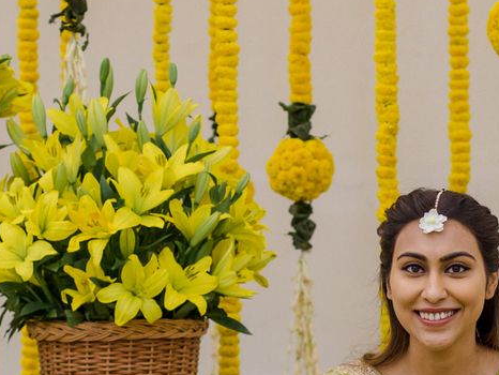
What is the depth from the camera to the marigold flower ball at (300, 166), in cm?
411.7
